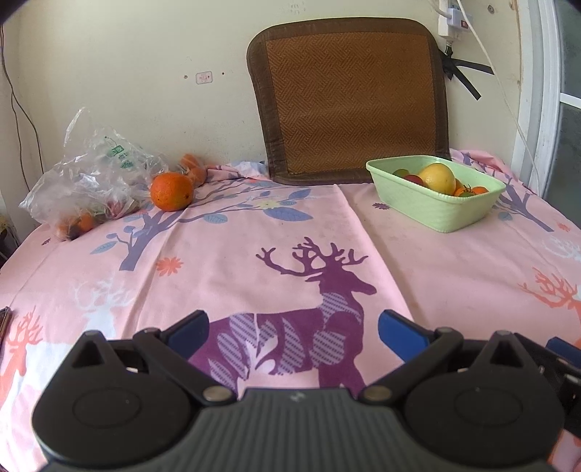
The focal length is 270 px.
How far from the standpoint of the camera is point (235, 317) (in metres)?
0.21

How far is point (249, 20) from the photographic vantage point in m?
0.37

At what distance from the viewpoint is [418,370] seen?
6.5 cm

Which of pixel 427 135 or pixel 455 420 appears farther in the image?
pixel 427 135

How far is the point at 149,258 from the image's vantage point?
0.925ft

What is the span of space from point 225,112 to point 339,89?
0.23 metres

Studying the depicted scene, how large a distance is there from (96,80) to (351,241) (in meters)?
0.64

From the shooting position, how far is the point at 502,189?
11.18 inches

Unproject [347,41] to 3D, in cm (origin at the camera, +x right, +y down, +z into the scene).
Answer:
(9.3, -38.5, 38.4)

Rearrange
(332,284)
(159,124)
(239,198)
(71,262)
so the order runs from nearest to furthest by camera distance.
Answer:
(332,284)
(71,262)
(239,198)
(159,124)

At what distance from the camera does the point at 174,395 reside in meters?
0.06

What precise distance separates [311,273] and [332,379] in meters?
0.11

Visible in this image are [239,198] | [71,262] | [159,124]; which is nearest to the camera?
[71,262]

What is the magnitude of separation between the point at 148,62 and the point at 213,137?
0.758 feet

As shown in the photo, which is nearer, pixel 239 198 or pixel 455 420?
pixel 455 420

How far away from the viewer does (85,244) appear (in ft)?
1.06

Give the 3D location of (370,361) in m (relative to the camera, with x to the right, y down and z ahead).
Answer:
(0.050, 0.076, 0.169)

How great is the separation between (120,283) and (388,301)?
10.62 inches

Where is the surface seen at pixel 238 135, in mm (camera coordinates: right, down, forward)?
(-119, -230, 504)

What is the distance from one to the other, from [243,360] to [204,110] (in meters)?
0.48

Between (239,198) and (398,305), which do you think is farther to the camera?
(239,198)

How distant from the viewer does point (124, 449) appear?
0.04 m

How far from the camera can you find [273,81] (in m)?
0.43
